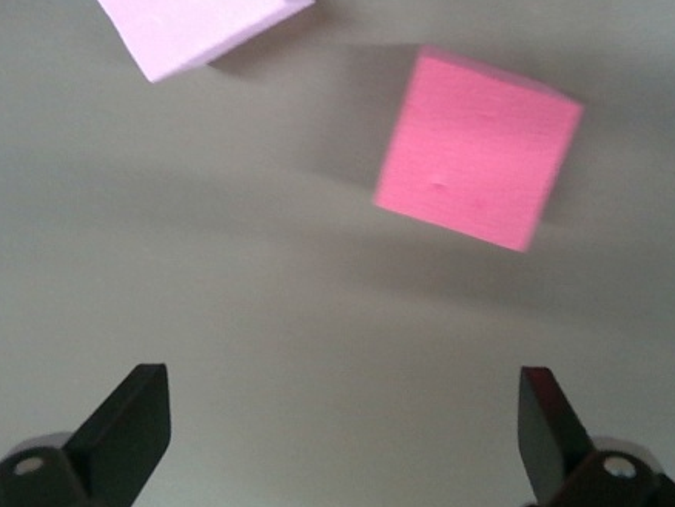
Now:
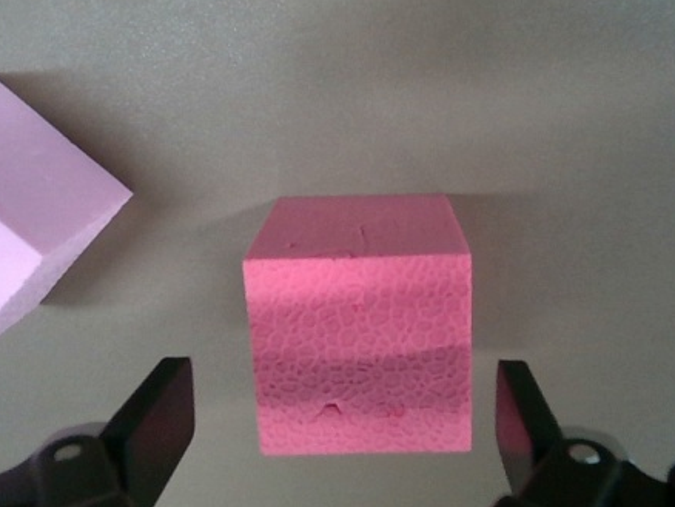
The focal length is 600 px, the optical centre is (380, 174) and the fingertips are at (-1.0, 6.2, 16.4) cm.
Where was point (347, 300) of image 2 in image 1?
[483, 110]
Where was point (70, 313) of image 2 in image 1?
[227, 80]
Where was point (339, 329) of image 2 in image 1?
[470, 129]
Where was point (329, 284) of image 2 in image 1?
[475, 94]
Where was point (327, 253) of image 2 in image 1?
[479, 74]
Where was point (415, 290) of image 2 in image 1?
[535, 119]
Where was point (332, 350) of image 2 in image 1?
[457, 143]
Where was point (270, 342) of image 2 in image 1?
[415, 122]
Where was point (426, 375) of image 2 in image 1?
[514, 184]
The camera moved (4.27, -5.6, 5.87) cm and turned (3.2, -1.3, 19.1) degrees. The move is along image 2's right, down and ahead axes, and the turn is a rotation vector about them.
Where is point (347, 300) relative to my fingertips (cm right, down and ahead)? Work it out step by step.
Match in image 1: (483, 110)
Lens distortion: small
With the camera's turn undone = (483, 110) rotated by (-3.2, 1.3, -19.1) degrees = (475, 111)
Parallax in y = 111 - 300 = -189 px
Pixels from centre = 111 - 174 = -63 px
Depth = (focal length × move down - pixels from centre × move ahead) / parallax = (600 × (-5.6) - (-63) × 5.87) / (-189) = (-3360 - (-369.81)) / (-189) = -2990.19 / (-189) = 15.8 cm
Right of the camera = (x - centre x) × depth / focal length = (347 - 380) × 15.8 / 600 = -0.9 cm
Down from the camera = (y - centre y) × depth / focal length = (300 - 174) × 15.8 / 600 = 3.3 cm
From the fingertips = (right, down, depth) - fingertips = (-0.9, 3.3, 15.8) - (-1.0, 6.2, 16.4) = (0.1, -2.9, -0.6) cm
Between the fingers? no
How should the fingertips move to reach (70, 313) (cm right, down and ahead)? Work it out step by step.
Match in image 1: (227, 80)
Lens distortion: small
With the camera's turn undone = (227, 80) rotated by (-3.2, 1.3, -19.1) degrees = (225, 166)
Parallax in x = 225 - 70 = 155 px
Pixels from centre = 225 - 380 = -155 px
Depth = (focal length × move right - pixels from centre × move ahead) / parallax = (600 × 4.27 - (-155) × 5.87) / 155 = (2562 - (-909.85)) / 155 = 3471.85 / 155 = 22.4 cm
Right of the camera = (x - centre x) × depth / focal length = (70 - 380) × 22.4 / 600 = -11.6 cm
Down from the camera = (y - centre y) × depth / focal length = (313 - 174) × 22.4 / 600 = 5.2 cm
From the fingertips = (right, down, depth) - fingertips = (-11.6, 5.2, 22.4) - (-1.0, 6.2, 16.4) = (-10.6, -1.0, 6.0) cm
Between the fingers? no
